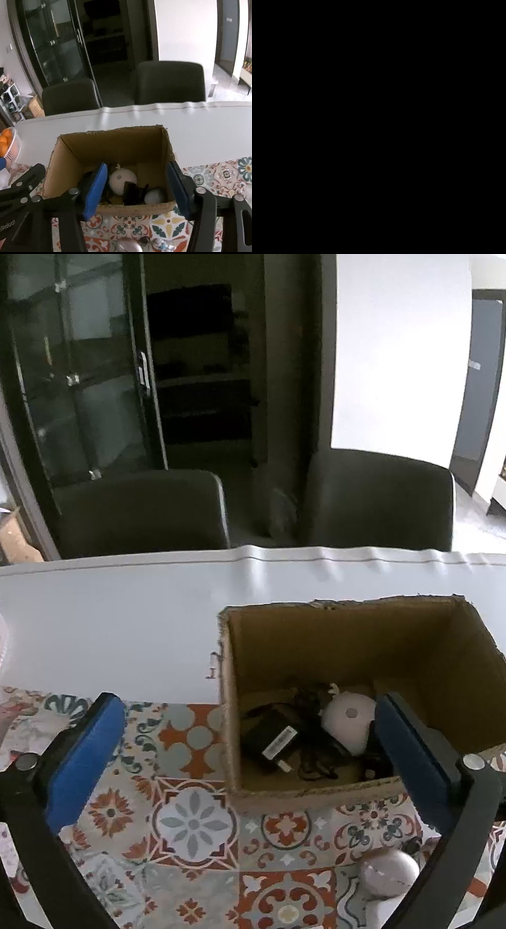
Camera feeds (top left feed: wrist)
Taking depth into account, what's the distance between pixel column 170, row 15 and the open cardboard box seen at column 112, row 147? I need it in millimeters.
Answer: 1211 millimeters
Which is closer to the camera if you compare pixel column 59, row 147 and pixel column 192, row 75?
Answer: pixel column 59, row 147
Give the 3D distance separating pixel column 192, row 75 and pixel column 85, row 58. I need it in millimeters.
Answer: 1137 millimeters
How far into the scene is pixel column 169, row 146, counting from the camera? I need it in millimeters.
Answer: 218 millimeters
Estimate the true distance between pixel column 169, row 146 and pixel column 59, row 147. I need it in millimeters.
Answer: 231 millimeters
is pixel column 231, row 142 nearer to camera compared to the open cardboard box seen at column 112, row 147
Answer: nope
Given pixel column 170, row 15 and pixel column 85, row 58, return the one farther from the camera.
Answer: pixel column 85, row 58
